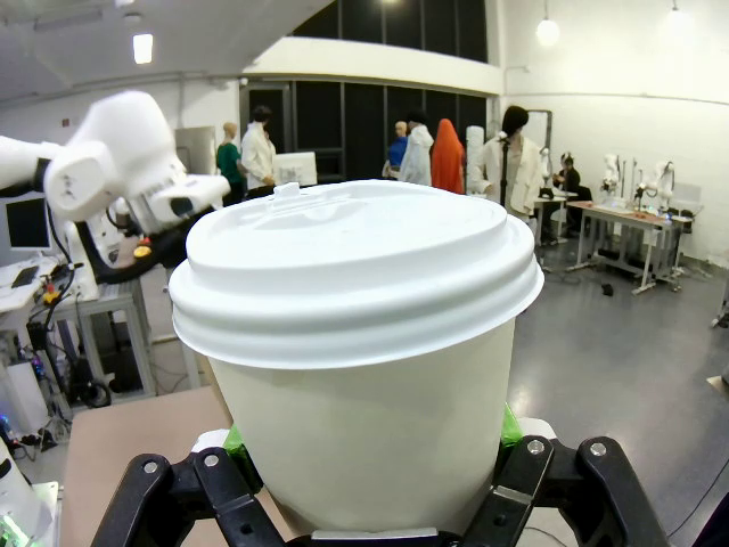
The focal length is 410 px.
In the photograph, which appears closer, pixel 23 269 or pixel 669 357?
pixel 23 269

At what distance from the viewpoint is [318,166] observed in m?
6.78

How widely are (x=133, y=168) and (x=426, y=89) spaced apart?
25.866 ft

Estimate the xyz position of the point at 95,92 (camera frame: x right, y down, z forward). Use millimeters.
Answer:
(-3966, -2784, 4731)

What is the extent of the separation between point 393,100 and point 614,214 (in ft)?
15.41

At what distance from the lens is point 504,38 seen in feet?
22.75

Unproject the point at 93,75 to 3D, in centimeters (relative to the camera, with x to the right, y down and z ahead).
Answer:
(-353.9, -269.8, 411.3)

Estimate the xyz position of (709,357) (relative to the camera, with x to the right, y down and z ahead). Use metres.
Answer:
(2.674, 0.581, 2.386)

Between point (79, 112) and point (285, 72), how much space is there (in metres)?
3.25

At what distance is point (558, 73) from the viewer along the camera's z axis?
6.07m

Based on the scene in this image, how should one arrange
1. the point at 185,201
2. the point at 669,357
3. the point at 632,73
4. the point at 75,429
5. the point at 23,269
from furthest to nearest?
1. the point at 632,73
2. the point at 669,357
3. the point at 23,269
4. the point at 75,429
5. the point at 185,201

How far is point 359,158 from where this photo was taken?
7.09m

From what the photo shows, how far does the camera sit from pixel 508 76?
7.15 m

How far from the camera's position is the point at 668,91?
4353 mm

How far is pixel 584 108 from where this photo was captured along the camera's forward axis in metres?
5.82

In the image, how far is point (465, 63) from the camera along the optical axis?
7.12 metres

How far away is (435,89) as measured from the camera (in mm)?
7351

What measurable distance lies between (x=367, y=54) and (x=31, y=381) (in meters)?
6.61

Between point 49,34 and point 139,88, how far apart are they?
310.5cm

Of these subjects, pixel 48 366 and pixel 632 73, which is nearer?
pixel 48 366

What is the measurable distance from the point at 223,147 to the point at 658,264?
534.9cm

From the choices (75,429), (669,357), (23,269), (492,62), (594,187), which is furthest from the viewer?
(492,62)

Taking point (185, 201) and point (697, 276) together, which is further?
point (697, 276)
